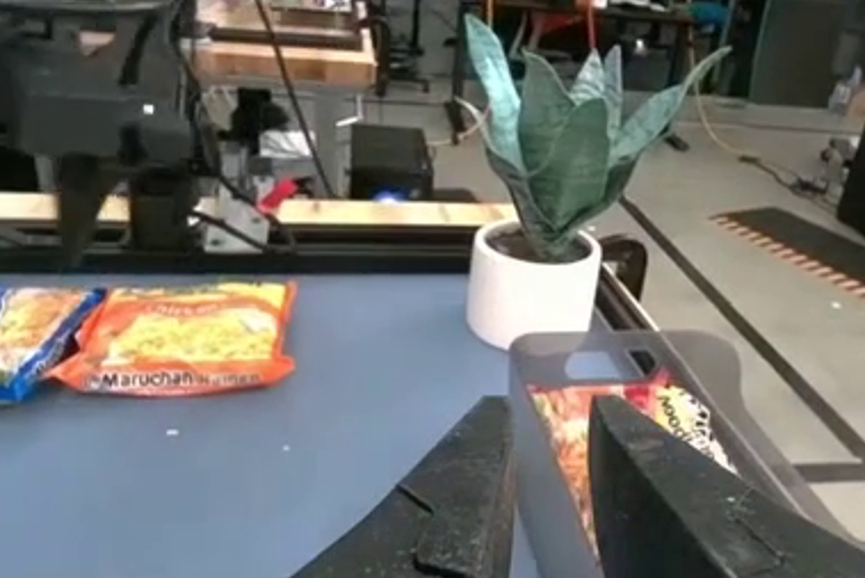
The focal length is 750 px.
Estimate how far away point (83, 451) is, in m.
0.407
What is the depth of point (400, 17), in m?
4.350
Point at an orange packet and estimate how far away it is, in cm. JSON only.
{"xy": [192, 336], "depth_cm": 46.9}
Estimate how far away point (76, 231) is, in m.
0.429
